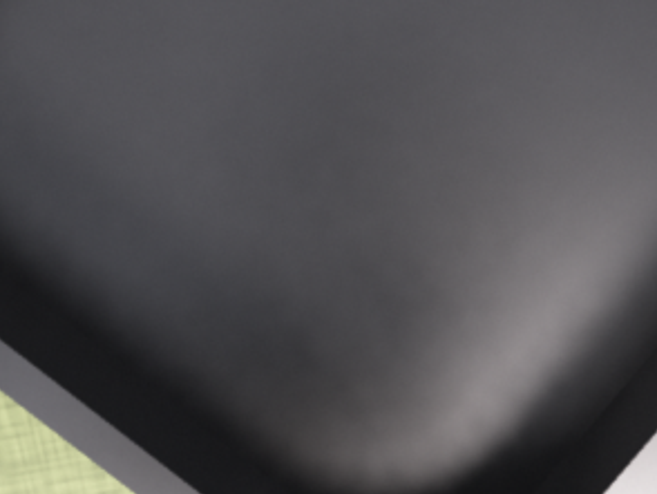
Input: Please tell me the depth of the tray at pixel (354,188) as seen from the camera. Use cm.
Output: The camera is 18.7 cm from the tray at pixel (354,188).
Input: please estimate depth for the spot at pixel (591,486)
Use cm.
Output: Somewhere near 16.4 cm.
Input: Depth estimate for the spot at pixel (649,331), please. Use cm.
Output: Approximately 18.4 cm.
